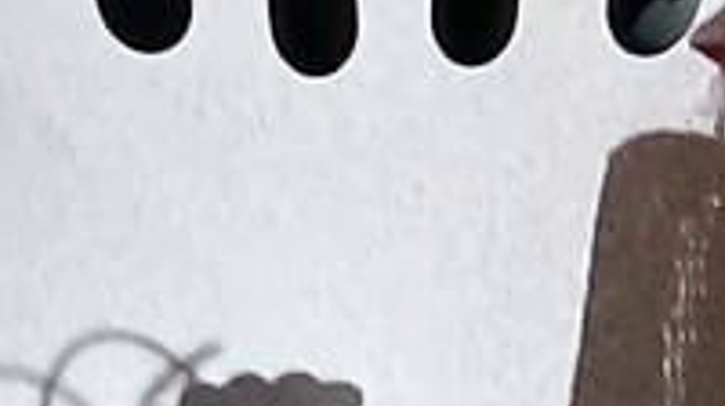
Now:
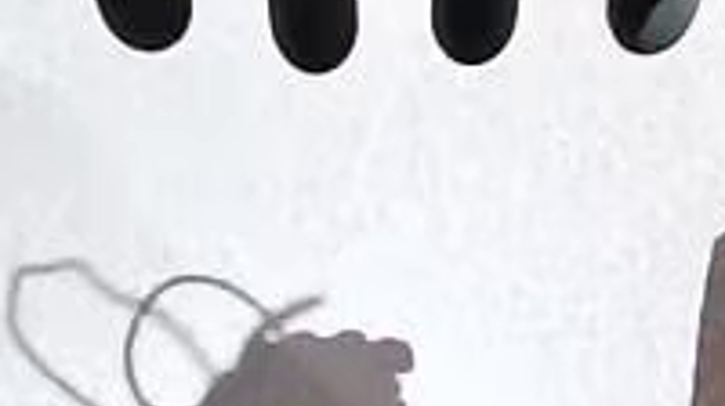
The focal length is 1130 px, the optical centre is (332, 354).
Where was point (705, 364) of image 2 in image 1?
[590, 261]
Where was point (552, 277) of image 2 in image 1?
[445, 174]
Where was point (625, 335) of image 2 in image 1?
[514, 231]
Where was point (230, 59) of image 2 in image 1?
out of view
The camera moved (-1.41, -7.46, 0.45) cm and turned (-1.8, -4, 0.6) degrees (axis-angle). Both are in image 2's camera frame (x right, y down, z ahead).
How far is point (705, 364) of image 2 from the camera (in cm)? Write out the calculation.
Same point in image 1: (590, 261)
Lens distortion: small
Corrected for the turn = (590, 261) rotated by (1.8, 4, -0.6) degrees = (674, 220)
Disparity in y = 220 - 364 = -144 px
Pixels from centre = 220 - 354 = -134 px
Depth = (focal length * move down - pixels from centre * move ahead) / disparity = (1130 * (-7.46) - (-134) * 0.45) / (-144) = (-8429.8 - (-60.3)) / (-144) = -8369.5 / (-144) = 58.1 cm
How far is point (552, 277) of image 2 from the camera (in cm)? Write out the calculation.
Same point in image 1: (445, 174)
Lens distortion: small
Corrected for the turn = (445, 174) rotated by (1.8, 4, -0.6) degrees = (524, 134)
Disparity in y = 134 - 277 = -143 px
Pixels from centre = 134 - 354 = -220 px
Depth = (focal length * move down - pixels from centre * move ahead) / disparity = (1130 * (-7.46) - (-220) * 0.45) / (-143) = (-8429.8 - (-99)) / (-143) = -8330.8 / (-143) = 58.3 cm
